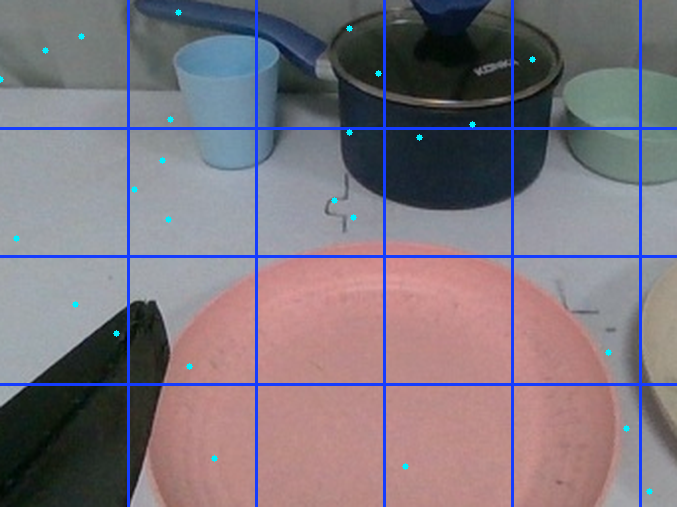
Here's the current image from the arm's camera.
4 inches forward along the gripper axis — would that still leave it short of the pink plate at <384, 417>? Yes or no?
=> Yes
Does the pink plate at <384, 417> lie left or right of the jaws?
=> Left
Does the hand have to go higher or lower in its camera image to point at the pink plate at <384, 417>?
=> Down
